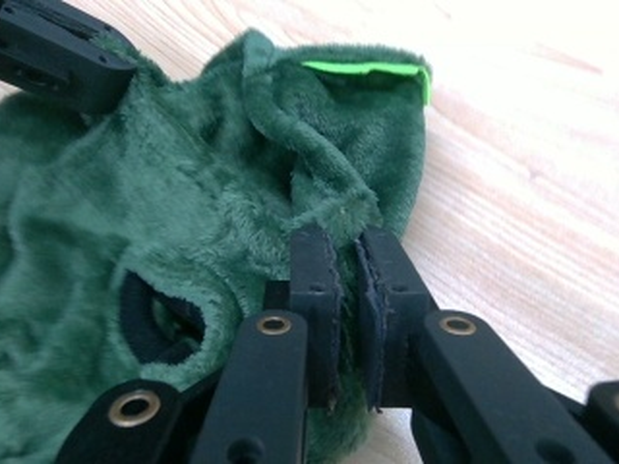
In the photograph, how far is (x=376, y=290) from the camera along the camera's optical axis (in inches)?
3.25

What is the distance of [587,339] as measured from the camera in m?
0.130

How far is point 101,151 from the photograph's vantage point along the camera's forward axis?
146 mm

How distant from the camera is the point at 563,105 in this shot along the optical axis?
0.172 meters

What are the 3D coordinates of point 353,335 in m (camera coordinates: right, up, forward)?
(0.010, -0.023, 0.093)

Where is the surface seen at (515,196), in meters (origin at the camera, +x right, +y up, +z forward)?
(0.076, 0.013, 0.156)

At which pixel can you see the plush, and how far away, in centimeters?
(184, 194), 13.2 centimeters

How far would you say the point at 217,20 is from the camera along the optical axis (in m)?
0.226

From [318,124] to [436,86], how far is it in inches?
3.08

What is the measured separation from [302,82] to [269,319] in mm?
94

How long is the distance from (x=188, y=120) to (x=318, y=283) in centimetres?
9.5

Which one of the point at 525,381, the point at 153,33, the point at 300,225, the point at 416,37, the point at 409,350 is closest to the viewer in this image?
the point at 525,381

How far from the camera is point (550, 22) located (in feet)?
0.639

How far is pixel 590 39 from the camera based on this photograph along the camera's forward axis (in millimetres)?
187

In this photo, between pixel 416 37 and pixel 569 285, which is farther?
pixel 416 37

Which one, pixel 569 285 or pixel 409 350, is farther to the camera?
pixel 569 285

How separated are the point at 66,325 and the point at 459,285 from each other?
124 millimetres

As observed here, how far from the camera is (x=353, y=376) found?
0.094m
